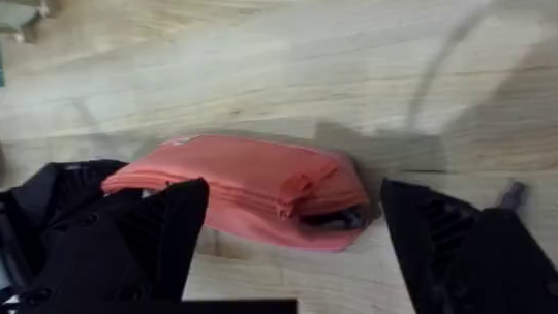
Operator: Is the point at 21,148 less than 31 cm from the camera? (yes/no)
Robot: no
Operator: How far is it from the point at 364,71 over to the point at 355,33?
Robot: around 2.9 cm
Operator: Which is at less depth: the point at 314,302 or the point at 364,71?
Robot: the point at 364,71
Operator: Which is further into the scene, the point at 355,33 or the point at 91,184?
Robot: the point at 91,184
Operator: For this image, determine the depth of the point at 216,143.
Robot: around 31.7 cm
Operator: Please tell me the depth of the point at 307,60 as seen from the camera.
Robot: around 30.4 cm
